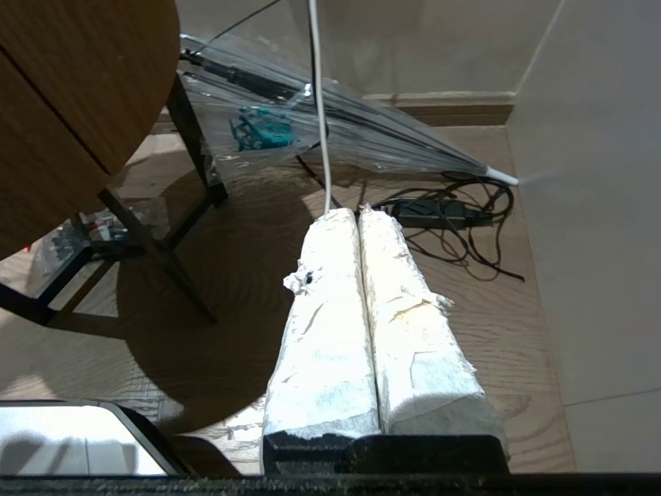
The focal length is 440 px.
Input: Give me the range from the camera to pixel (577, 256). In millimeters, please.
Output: 619 millimeters
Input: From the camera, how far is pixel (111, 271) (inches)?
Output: 29.7 inches
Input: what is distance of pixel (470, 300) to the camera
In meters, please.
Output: 0.736 meters
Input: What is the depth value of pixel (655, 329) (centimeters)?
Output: 46.8 centimeters
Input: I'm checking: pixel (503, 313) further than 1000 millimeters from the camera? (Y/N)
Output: N
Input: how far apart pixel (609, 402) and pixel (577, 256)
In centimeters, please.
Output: 19.1 centimeters
